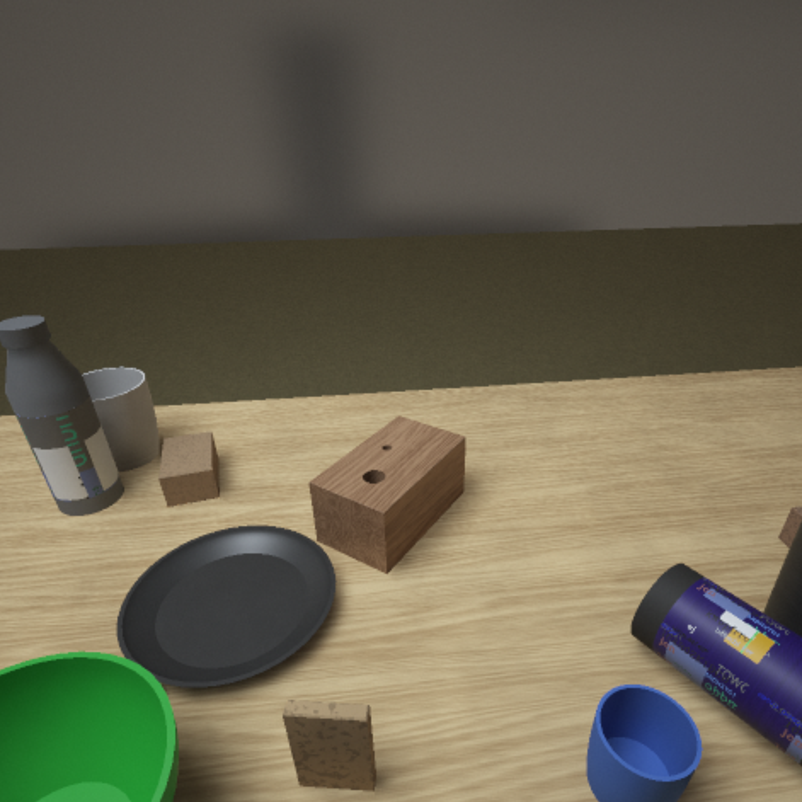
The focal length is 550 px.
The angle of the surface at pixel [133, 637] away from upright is 55 deg.
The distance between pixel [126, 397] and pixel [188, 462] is 3 inches.
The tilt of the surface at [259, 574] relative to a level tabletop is 0 deg.
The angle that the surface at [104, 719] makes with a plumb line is 28 deg.
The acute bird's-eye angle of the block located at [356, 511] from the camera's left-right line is 56 deg.
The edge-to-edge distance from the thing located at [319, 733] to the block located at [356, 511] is 5 inches.
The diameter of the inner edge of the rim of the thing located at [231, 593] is 5 inches.
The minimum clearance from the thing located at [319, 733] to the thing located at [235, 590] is 2 inches.
